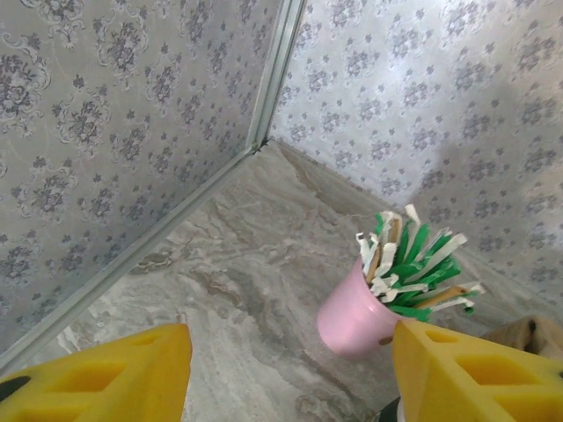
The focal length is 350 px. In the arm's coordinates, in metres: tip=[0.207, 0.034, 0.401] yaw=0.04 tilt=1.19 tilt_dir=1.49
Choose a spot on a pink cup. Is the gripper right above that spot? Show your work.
Pink cup: pixel (354, 323)
Spot straight below the gripper: below the picture
Gap right in the picture: about 0.172 m
Gap up in the picture: about 0.150 m
Picture right, in the arm's axes = (cos(yaw), sin(yaw)) = (cos(0.04), sin(0.04)) = (0.999, 0.040)
Picture up, in the arm's axes = (-sin(yaw), cos(yaw)) = (-0.040, 0.999)
Move = gap right * picture right + gap up * picture up = 0.172 * (0.999, 0.040) + 0.150 * (-0.040, 0.999) = (0.166, 0.157) m
Target = tip + move = (0.207, 0.034) + (0.166, 0.157) = (0.373, 0.191) m
Length of the move = sqrt(0.166^2 + 0.157^2) = 0.228 m
Lined up (within 0.02 m)? 0.228 >= 0.02, so no
